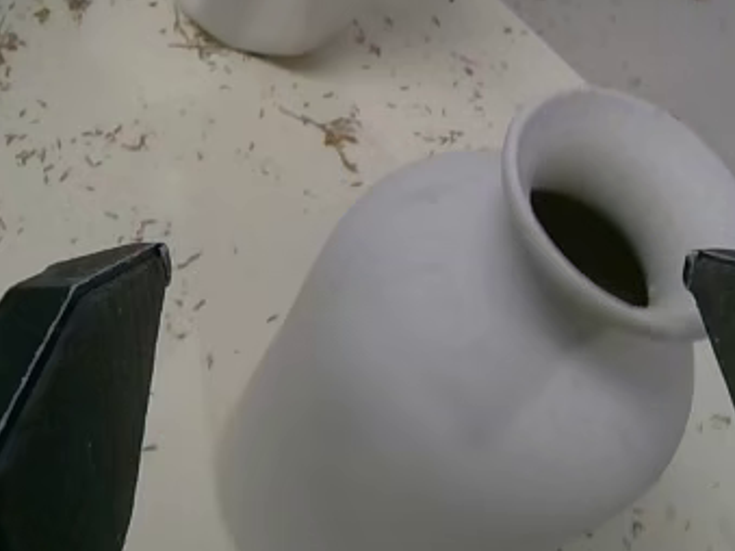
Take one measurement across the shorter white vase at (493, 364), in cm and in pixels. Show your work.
Actual size ≈ 6.9 cm
Endpoints: (314, 267), (669, 459)
Size in the image = sqrt((669 - 314)^2 + (459 - 267)^2) = 404 px
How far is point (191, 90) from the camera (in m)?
0.29
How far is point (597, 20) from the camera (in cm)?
39.8
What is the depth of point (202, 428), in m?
0.22
